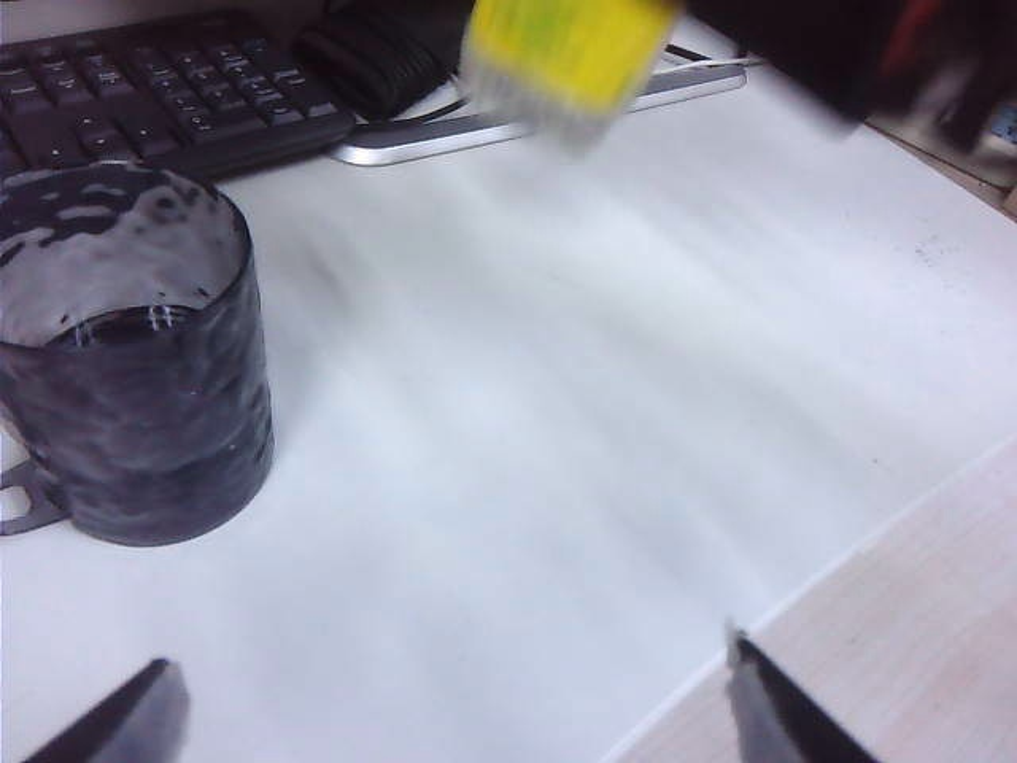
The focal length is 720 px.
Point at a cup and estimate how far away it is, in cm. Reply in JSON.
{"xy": [135, 404], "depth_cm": 18.6}
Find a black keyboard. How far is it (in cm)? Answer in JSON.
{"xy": [199, 96], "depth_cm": 36.5}
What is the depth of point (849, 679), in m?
0.250
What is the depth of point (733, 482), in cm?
29.7
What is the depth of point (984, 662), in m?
0.262
